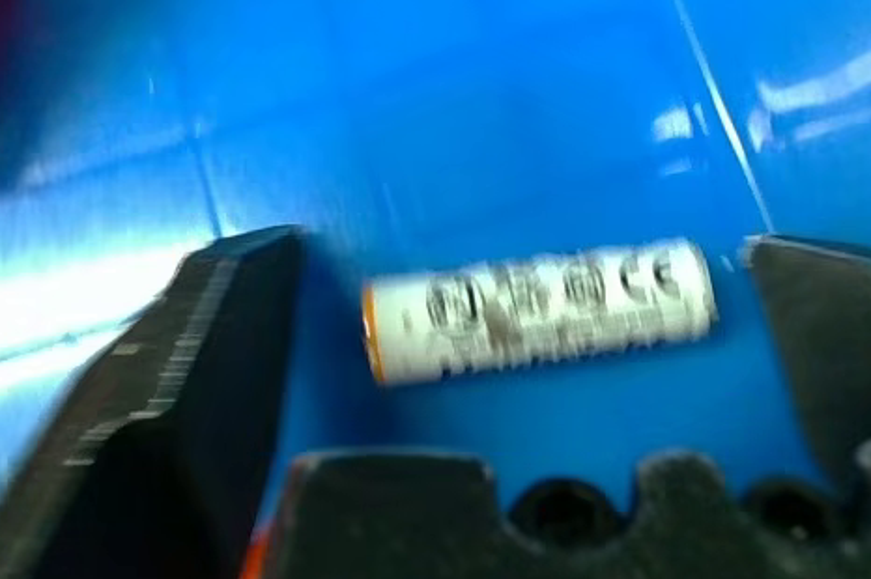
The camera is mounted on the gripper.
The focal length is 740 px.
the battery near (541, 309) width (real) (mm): 14
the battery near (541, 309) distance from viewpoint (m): 0.10
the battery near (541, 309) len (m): 0.05
